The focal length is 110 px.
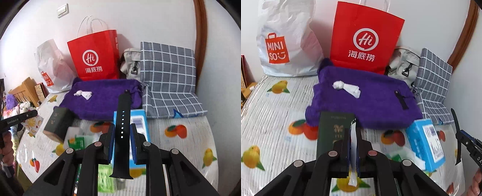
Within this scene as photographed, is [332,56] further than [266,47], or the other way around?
[332,56]

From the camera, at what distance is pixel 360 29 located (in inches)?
12.26

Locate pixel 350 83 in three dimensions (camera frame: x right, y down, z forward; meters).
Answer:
(-0.037, -0.051, 0.388)

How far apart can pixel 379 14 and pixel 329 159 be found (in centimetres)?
38.2

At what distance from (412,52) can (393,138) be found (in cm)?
34.2

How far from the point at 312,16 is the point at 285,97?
0.830 ft

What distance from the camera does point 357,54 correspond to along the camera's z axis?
0.380 m

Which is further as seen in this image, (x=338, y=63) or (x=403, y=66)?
(x=403, y=66)

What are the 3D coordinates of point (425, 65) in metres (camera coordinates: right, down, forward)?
(0.253, -0.129, 0.377)

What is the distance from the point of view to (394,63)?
45.0cm

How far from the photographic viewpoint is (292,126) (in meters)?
0.235

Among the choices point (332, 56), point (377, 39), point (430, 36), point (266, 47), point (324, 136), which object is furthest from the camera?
point (430, 36)

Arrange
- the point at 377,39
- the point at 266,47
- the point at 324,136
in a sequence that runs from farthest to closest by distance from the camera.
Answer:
the point at 377,39, the point at 266,47, the point at 324,136

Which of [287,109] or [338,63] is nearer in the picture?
[287,109]

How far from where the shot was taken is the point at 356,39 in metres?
0.337

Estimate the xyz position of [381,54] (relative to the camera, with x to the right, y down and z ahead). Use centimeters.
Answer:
(7.5, -16.1, 38.5)

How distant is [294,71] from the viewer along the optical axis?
1.026 ft

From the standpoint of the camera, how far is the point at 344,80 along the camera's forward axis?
0.383 meters

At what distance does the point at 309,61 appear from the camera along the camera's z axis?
0.319 meters

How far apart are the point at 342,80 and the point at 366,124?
0.181 metres

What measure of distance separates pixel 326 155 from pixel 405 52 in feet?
1.514

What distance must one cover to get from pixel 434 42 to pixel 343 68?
0.530 m

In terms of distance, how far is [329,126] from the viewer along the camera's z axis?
0.205 metres
